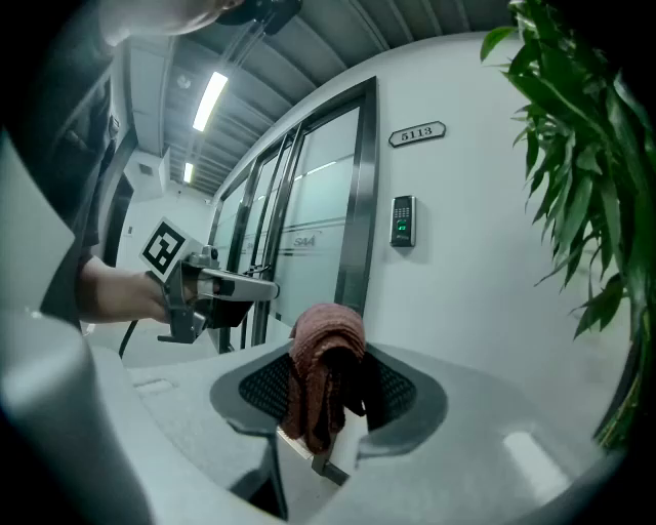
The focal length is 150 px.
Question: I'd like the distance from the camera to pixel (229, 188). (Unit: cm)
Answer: 284.5

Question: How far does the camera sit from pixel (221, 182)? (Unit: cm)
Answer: 363.9

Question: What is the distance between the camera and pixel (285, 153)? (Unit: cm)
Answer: 135.3

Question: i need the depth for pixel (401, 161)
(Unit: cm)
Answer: 57.2

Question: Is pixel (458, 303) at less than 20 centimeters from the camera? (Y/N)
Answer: N.

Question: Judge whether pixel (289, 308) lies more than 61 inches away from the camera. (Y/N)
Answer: N.

